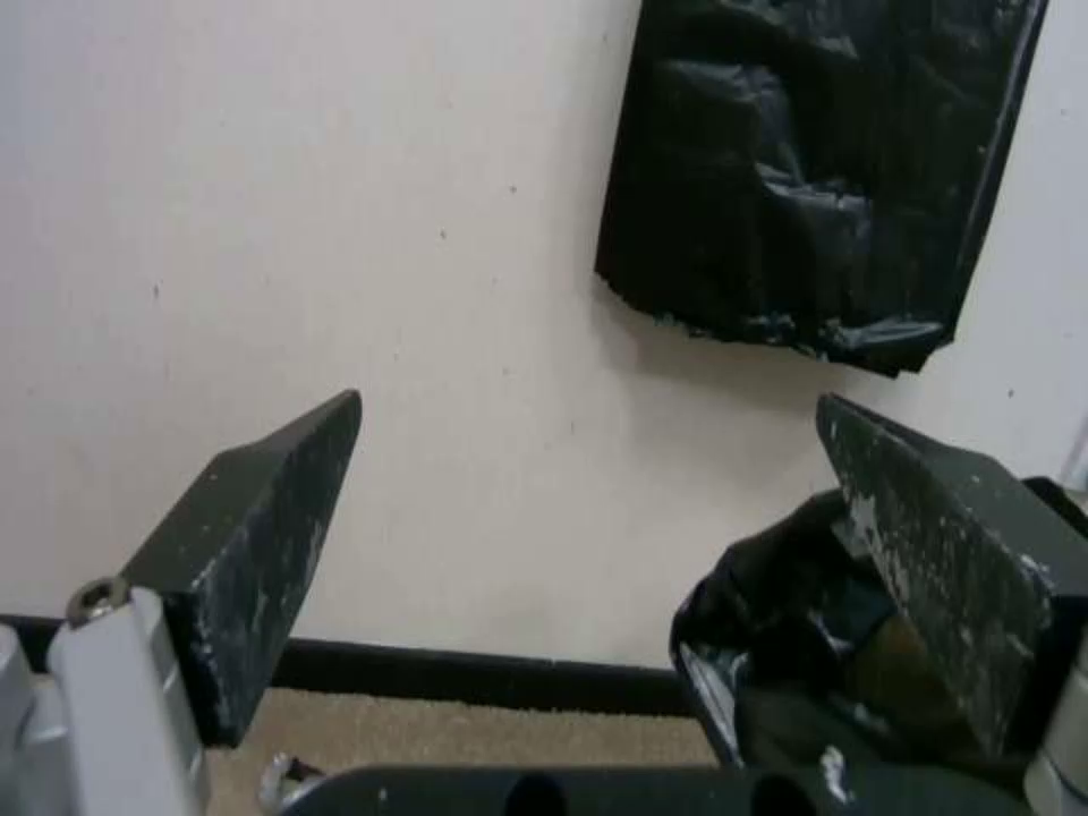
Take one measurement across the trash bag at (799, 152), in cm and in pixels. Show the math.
Real size ≈ 32.1 cm
Edge pixels: (622, 116), (997, 193)
Size in the image = √((997 − 622)² + (193 − 116)²) = 383 px
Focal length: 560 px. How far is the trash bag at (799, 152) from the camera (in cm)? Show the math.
Distance from the camera = focal length × real size / size in the image = 560 × 32.1 / 383 = 46.9 cm
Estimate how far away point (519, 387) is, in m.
0.572
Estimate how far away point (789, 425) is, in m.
0.603
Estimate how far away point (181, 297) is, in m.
0.525
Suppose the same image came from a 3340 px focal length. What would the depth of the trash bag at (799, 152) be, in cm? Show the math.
Distance from the camera = focal length × real size / size in the image = 3340 × 32.1 / 383 = 279.9 cm
